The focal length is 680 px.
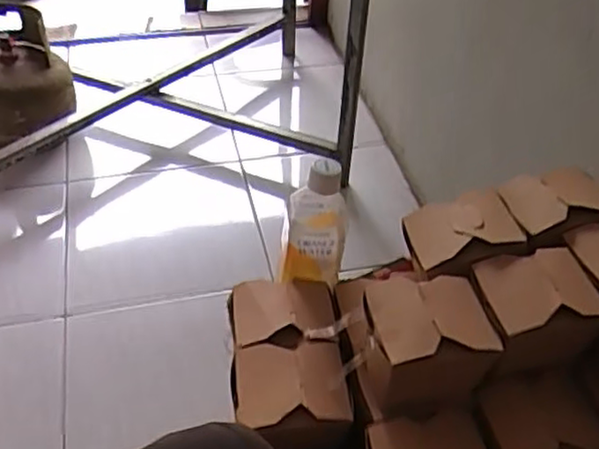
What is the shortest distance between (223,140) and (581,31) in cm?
90.8

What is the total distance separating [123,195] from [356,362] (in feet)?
4.245

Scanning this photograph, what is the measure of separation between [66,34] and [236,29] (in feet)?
1.783

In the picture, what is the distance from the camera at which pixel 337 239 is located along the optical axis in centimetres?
67.4

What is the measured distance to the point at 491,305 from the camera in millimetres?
586

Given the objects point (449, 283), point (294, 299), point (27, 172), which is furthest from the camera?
point (27, 172)

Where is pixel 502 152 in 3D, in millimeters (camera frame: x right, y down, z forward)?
(458, -162, 1526)

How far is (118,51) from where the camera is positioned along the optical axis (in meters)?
2.104

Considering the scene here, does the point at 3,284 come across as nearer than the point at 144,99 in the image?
Yes

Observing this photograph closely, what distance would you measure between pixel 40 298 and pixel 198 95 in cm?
89.9

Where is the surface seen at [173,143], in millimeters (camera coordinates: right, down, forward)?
(-338, -216, 1838)

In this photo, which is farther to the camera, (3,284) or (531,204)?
(3,284)

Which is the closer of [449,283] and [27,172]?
[449,283]

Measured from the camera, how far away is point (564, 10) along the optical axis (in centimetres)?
129.9

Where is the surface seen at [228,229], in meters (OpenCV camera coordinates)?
(-0.207, 0.014, 1.997)

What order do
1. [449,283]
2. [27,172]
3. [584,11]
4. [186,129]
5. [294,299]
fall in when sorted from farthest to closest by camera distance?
[186,129] → [27,172] → [584,11] → [294,299] → [449,283]

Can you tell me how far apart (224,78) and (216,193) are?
0.380m

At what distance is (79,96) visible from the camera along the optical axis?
177.7 cm

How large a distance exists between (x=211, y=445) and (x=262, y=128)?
47.90 inches

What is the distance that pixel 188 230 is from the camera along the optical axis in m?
2.012

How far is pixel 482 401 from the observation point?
60.1 centimetres

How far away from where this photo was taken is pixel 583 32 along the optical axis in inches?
51.87

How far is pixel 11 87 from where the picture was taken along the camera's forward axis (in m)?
1.580
